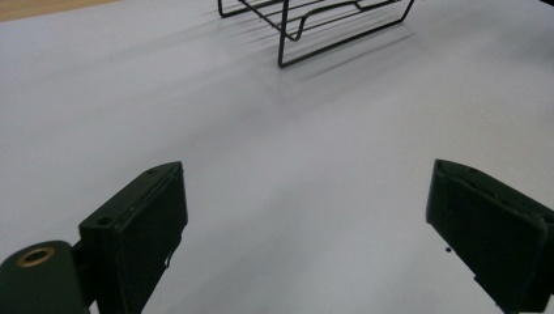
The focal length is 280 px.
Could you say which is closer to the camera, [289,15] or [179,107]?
[179,107]

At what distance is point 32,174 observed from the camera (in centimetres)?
17.6

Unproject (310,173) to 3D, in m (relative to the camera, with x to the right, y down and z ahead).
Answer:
(0.023, 0.011, 0.198)

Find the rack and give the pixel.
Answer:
(284,39)

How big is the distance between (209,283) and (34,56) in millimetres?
247

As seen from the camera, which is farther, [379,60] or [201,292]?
[379,60]

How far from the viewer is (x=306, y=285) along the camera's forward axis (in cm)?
15.3

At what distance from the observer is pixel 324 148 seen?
0.21m

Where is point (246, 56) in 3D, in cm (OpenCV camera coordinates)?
(-3.0, -9.6, 27.2)

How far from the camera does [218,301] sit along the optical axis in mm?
144

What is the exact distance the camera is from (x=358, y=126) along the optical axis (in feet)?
0.76

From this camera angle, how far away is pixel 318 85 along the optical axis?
0.26 m

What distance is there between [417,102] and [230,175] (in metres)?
0.18

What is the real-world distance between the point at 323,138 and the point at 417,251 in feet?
0.33

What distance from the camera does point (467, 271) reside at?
167mm

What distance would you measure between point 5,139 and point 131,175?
0.299 feet

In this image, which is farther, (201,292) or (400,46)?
(400,46)

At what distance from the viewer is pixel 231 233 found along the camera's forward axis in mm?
167
